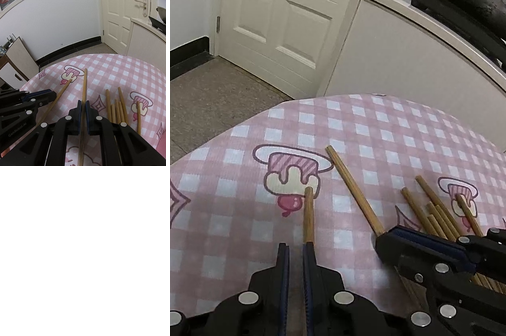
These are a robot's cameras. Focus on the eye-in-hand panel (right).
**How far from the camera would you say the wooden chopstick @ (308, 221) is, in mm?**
around 141 mm

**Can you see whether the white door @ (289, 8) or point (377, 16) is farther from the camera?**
the white door @ (289, 8)

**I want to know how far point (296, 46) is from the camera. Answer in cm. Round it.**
around 108 cm

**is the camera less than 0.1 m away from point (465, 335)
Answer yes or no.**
yes

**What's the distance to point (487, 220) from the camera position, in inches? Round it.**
around 8 in

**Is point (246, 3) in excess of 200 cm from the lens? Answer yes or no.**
no

